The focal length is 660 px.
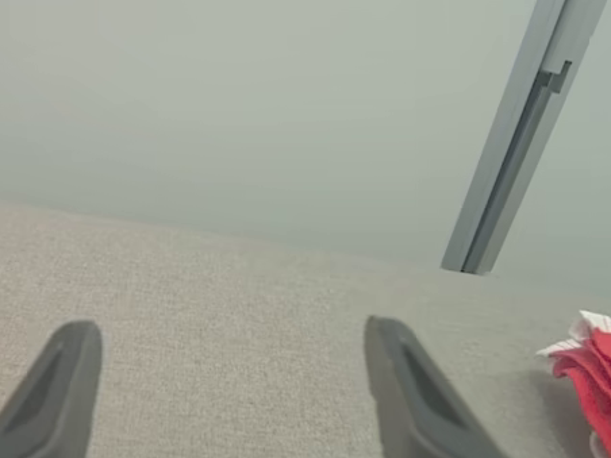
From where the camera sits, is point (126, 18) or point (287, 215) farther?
point (287, 215)

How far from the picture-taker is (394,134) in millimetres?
755

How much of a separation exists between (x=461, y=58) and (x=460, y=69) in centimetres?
1.1

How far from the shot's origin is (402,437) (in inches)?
3.31

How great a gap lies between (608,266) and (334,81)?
426mm

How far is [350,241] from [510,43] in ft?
0.882

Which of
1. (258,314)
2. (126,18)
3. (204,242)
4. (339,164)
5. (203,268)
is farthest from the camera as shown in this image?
(339,164)

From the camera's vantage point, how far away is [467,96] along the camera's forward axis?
750mm

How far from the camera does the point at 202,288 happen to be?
0.389 m

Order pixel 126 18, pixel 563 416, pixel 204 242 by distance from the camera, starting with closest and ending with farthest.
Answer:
pixel 563 416 → pixel 204 242 → pixel 126 18

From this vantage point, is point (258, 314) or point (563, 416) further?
point (258, 314)

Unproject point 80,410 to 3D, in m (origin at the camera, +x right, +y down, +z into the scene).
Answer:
(-0.030, 0.025, 0.086)

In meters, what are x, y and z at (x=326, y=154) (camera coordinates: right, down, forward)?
(0.022, -0.080, 0.752)

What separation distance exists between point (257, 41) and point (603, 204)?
45.3cm

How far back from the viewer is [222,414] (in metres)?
0.283

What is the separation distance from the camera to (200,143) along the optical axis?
0.727 metres

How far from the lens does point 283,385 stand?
0.311m

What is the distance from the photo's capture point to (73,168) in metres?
0.719

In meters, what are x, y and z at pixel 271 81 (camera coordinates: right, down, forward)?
(-0.037, -0.152, 0.712)

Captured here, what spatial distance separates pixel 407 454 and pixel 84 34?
0.669m

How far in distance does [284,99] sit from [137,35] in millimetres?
164

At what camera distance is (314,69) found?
2.344 feet

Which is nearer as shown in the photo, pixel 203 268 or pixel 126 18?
pixel 203 268
